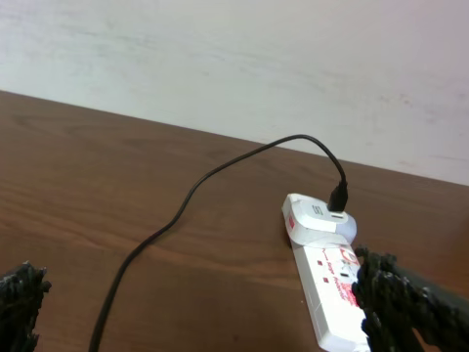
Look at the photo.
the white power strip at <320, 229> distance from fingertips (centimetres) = 26.9
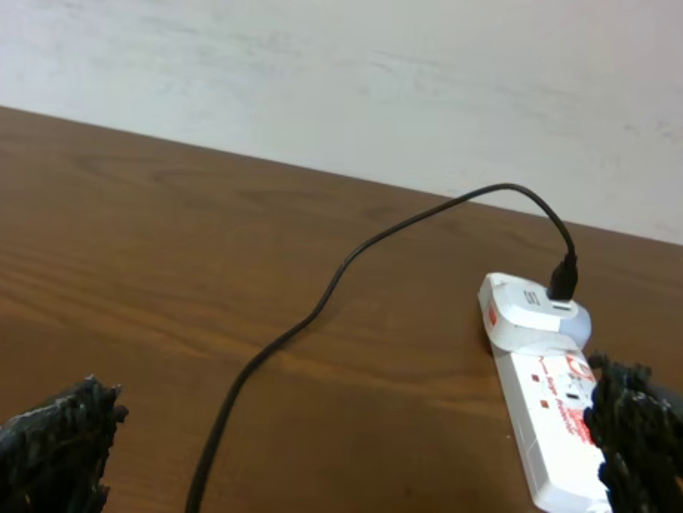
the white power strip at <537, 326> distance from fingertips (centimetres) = 26.9
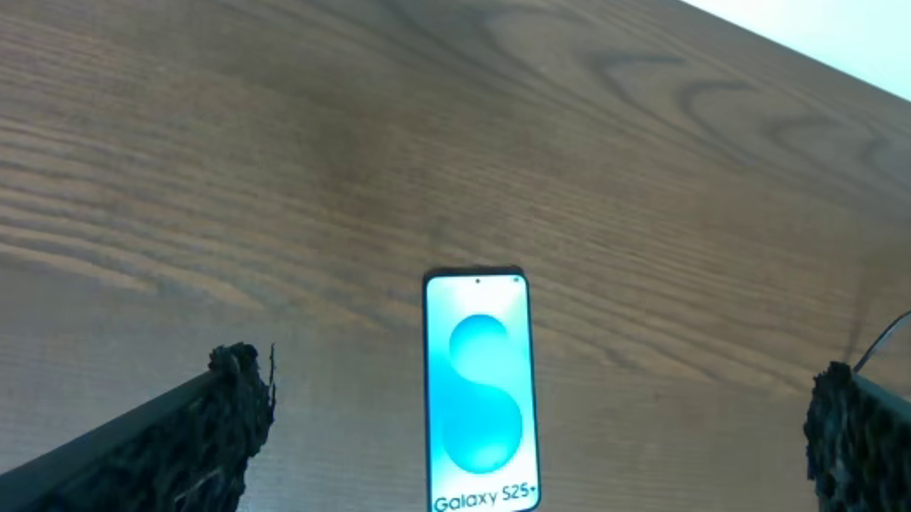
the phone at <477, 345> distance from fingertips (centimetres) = 29.5
